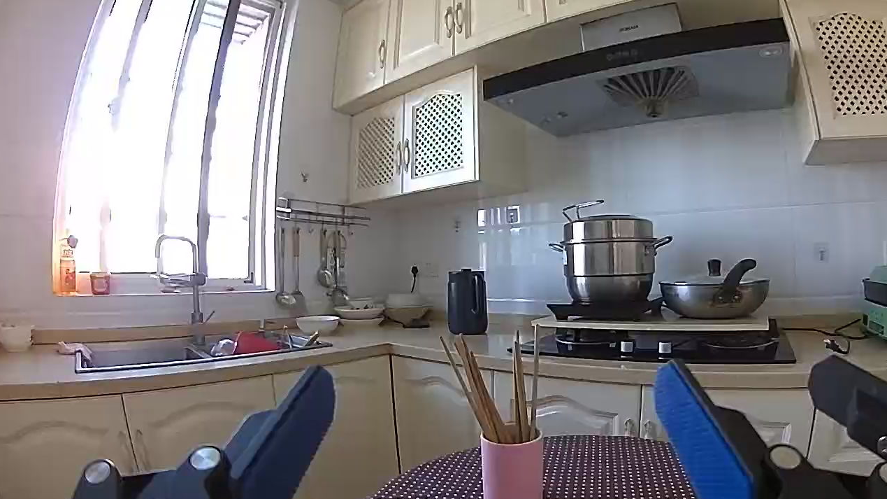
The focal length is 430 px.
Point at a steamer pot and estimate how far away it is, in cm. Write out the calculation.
Pixel: (608, 258)
Endpoints: (563, 240), (653, 277)
Span in the image = sqrt((653 - 563)^2 + (277 - 240)^2) = 97 px
True span: about 27.7 cm
Distance = focal length * true span / span in the image = 430 * 27.7 / 97 = 122.8 cm
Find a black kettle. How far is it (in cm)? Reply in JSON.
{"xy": [466, 301], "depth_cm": 147.8}
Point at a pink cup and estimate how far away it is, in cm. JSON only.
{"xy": [511, 472], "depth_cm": 47.2}
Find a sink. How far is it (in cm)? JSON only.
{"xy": [139, 353], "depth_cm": 99.1}
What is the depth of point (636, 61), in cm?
95.9
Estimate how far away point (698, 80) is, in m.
1.068
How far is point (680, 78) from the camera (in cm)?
108.1
